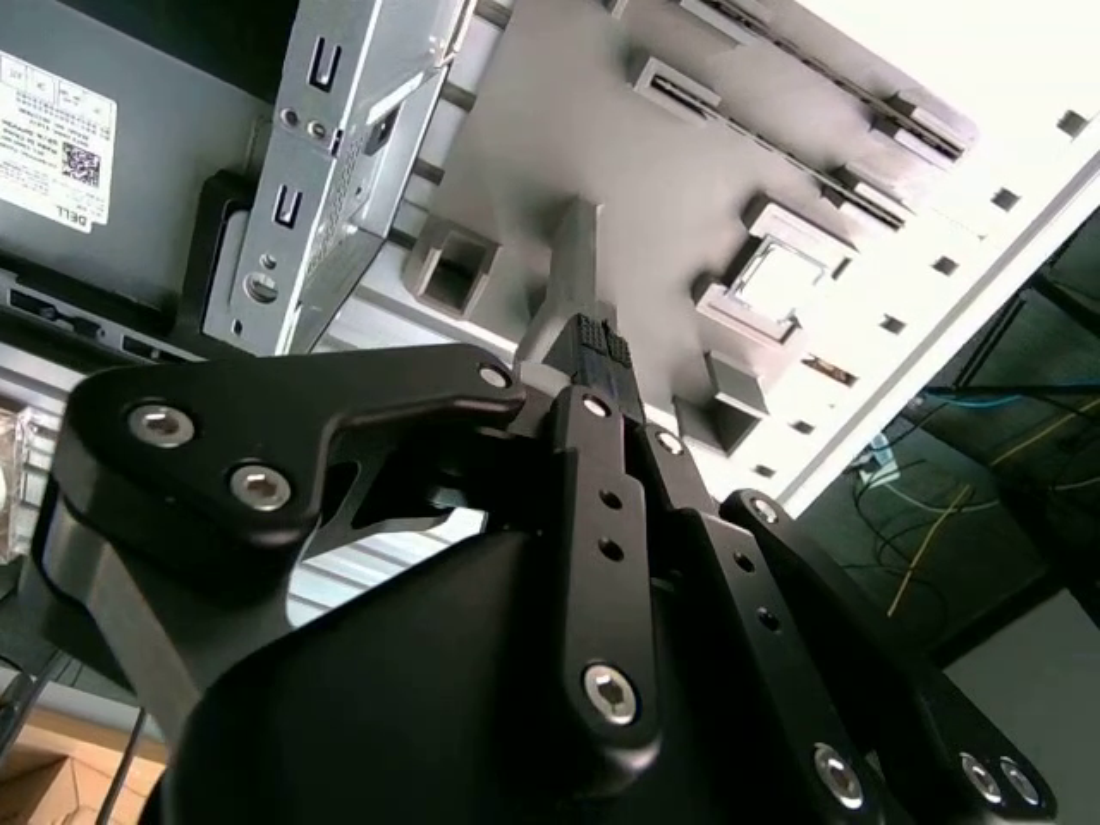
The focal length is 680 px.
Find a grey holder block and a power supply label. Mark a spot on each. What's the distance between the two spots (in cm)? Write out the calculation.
Grey holder block: at (449, 267), depth ≈ 35.2 cm
Power supply label: at (55, 124), depth ≈ 18.4 cm
Gap in the image plane ≈ 8.4 cm
Depth gap = 35.2 - 18.4 = 16.8 cm
Total distance = √(gap in the image plane² + depth gap²) = √(8.4² + 16.8²) = 18.8 cm
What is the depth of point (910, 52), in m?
0.30
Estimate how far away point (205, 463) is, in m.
0.07
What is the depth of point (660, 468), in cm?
12.0
